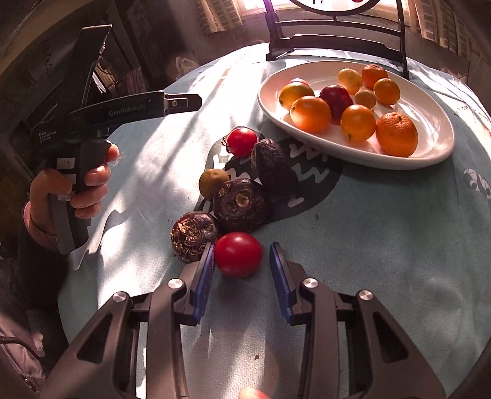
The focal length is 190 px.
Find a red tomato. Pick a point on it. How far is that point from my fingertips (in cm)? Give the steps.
Where the fingertips would meet: pixel (244, 252), depth ≈ 12.9 cm
Red tomato: pixel (237, 251), depth ≈ 11.1 cm
Forward = object depth - fingertip depth = 11.1 - 12.9 = -1.8 cm
Right of the fingertips ≈ -0.4 cm
Down from the fingertips ≈ -0.6 cm
Total distance = sqrt(forward^2 + right^2 + down^2) = sqrt((-1.8)^2 + (-0.4)^2 + (-0.6)^2) = 1.9 cm
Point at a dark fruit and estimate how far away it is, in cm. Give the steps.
Pixel: (195, 229)
Edges: (175, 254), (209, 214)
Apparent span = sqrt((209 - 175)^2 + (254 - 214)^2) = 52 px
Physical span ≈ 4.0 cm
Depth = focal length * physical span / apparent span = 190 * 4.0 / 52 = 14.6 cm
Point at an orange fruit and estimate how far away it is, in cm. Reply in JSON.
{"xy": [358, 123], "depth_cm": 13.4}
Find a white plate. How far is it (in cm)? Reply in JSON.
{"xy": [365, 155], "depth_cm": 11.1}
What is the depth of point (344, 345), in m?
0.07
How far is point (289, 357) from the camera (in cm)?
8.2
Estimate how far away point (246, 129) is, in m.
0.19
